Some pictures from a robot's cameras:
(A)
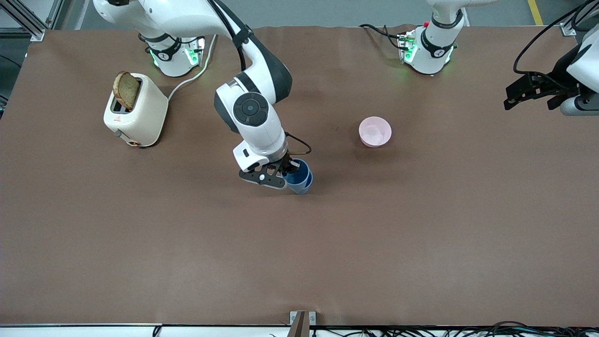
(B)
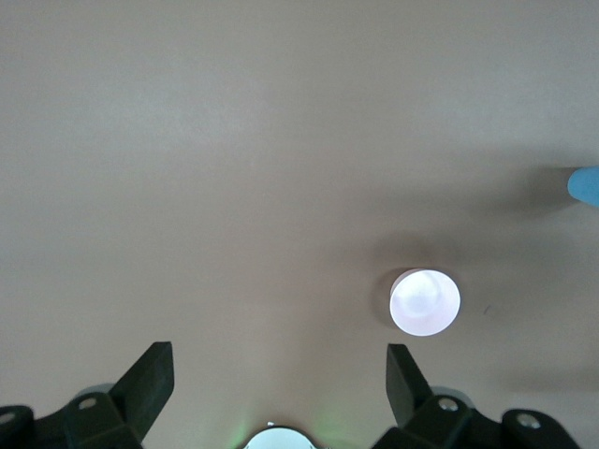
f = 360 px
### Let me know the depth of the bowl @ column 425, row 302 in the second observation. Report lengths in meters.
Roughly 0.648 meters from the viewpoint.

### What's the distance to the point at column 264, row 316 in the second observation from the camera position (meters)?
0.660 meters from the camera.

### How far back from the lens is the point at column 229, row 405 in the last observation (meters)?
0.699 meters.

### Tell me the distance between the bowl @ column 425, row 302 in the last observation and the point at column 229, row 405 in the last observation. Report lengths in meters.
My estimate is 0.421 meters.

